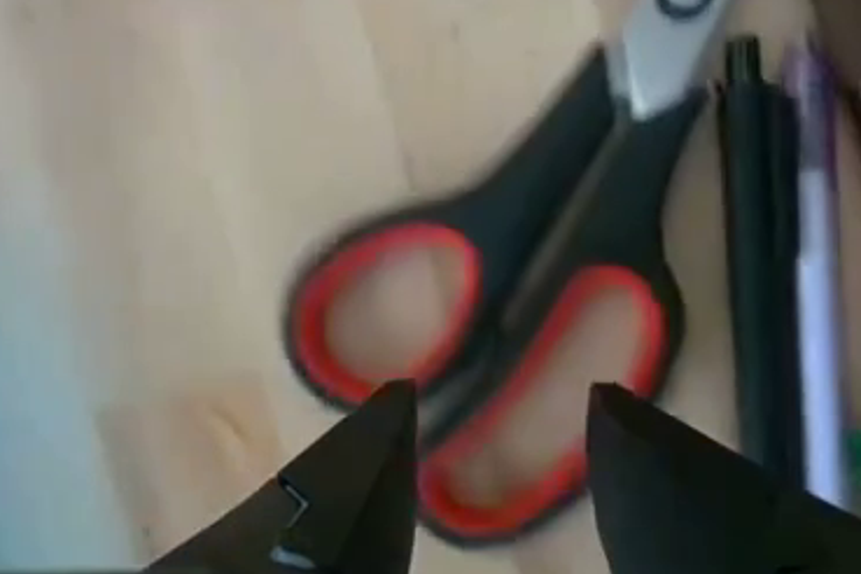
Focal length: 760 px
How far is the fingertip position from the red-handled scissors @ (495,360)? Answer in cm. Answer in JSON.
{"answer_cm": 4.6}
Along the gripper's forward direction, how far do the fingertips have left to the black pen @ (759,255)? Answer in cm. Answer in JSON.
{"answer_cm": 3.9}
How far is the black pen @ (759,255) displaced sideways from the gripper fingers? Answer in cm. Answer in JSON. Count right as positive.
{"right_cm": 5.1}
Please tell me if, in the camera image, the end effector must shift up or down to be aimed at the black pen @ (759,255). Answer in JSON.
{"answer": "up"}
